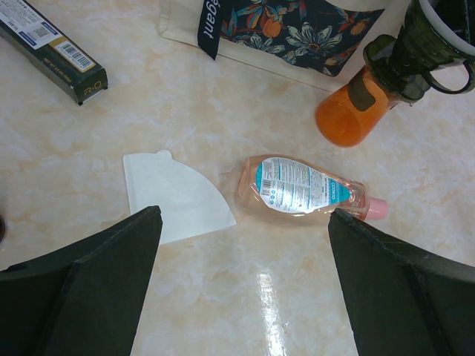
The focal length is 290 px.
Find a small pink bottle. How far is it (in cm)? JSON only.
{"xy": [283, 188], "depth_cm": 33.9}
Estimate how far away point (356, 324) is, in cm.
11.2
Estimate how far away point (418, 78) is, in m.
0.335
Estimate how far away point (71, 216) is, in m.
0.309
